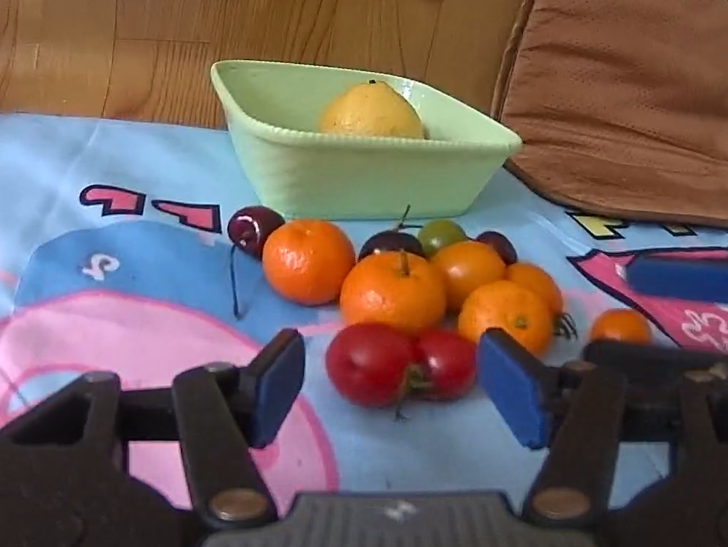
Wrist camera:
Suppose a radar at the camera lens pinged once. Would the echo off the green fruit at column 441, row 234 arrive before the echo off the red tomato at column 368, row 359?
no
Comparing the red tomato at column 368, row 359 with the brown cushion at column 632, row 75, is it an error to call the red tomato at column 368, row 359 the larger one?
yes
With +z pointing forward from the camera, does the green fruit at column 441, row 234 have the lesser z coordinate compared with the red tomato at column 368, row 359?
no
